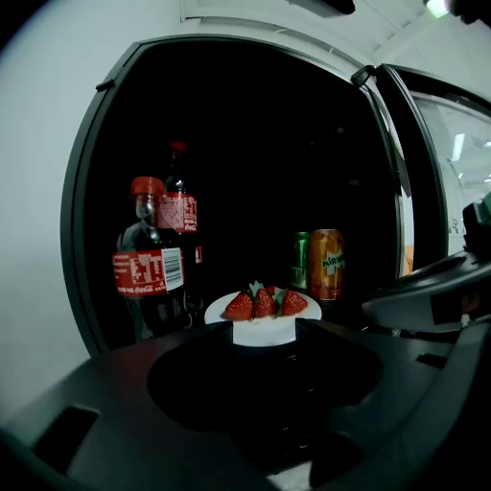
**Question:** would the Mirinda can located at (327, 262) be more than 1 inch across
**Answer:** yes

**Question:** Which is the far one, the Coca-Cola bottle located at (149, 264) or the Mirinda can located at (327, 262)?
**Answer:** Probably the Mirinda can.

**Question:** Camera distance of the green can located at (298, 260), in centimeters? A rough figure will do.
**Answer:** 26 centimeters, roughly.

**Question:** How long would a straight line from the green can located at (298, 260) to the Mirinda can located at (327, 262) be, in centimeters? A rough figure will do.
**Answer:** My estimate is 7 centimeters.

